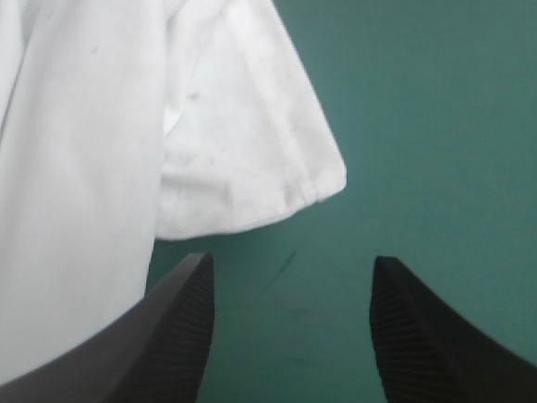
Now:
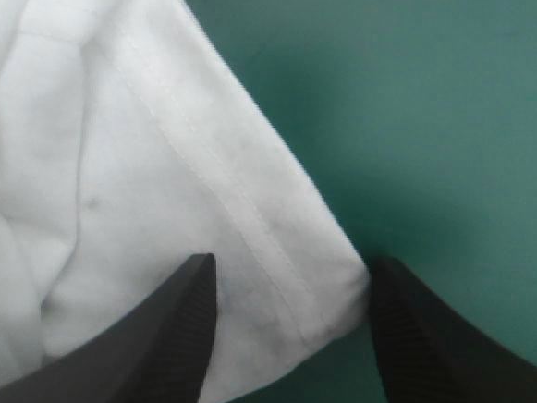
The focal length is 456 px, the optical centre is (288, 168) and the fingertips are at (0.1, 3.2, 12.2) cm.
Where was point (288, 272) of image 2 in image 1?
[298, 156]
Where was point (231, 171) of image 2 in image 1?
[277, 90]
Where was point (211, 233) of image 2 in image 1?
[258, 127]
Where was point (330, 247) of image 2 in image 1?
[324, 146]
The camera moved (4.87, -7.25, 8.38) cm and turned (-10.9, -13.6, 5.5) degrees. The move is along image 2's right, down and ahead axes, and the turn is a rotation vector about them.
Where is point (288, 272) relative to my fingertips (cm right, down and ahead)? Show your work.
In image 1: (298, 156)
Lens distortion: small
Without the rotation = (298, 156) rotated by (10.9, 13.6, -5.5) degrees = (405, 59)
Shift in y = 59 - 272 = -213 px
Pixels from centre = 59 - 168 = -109 px
Depth = (focal length · move down - pixels from centre · move ahead) / shift = (456 · (-7.25) - (-109) · 8.38) / (-213) = (-3306 - (-913.42)) / (-213) = -2392.58 / (-213) = 11.2 cm
Right of the camera = (x - centre x) · depth / focal length = (288 - 288) · 11.2 / 456 = 0.0 cm
Down from the camera = (y - centre y) · depth / focal length = (272 - 168) · 11.2 / 456 = 2.6 cm
Offset = (right, down, depth) - fingertips = (0.0, 2.6, 11.2) - (0.1, 3.2, 12.2) = (-0.1, -0.6, -1.0) cm
Would closing now pinch that exact spot? yes
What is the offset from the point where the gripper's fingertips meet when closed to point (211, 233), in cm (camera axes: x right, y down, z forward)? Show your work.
In image 1: (258, 127)
Lens distortion: small
Without the rotation = (258, 127) rotated by (10.9, 13.6, -5.5) degrees = (360, 33)
Shift in y = 33 - 233 = -200 px
Pixels from centre = 33 - 168 = -135 px
Depth = (focal length · move down - pixels from centre · move ahead) / shift = (456 · (-7.25) - (-135) · 8.38) / (-200) = (-3306 - (-1131.3)) / (-200) = -2174.7 / (-200) = 10.9 cm
Right of the camera = (x - centre x) · depth / focal length = (211 - 288) · 10.9 / 456 = -1.8 cm
Down from the camera = (y - centre y) · depth / focal length = (233 - 168) · 10.9 / 456 = 1.6 cm
Offset = (right, down, depth) - fingertips = (-1.8, 1.6, 10.9) - (0.1, 3.2, 12.2) = (-1.9, -1.6, -1.3) cm
Would closing now pinch that exact spot? no
